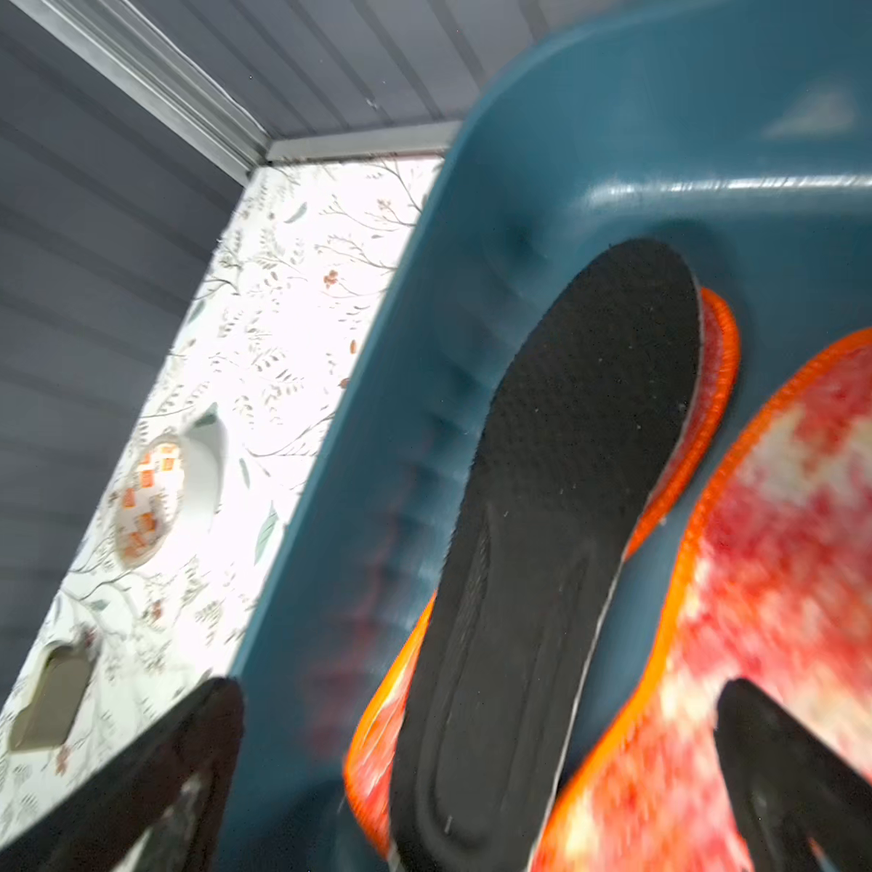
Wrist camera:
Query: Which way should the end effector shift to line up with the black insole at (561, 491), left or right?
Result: right
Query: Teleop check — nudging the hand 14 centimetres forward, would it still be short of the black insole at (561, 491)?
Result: No
